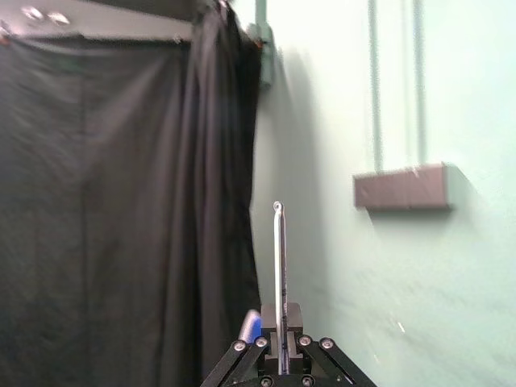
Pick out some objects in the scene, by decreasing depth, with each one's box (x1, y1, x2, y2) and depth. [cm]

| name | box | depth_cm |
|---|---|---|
| black curtain | [0, 7, 260, 387] | 121.9 |
| brown electrical box | [354, 164, 457, 210] | 66.3 |
| blue and white object | [239, 310, 262, 343] | 59.6 |

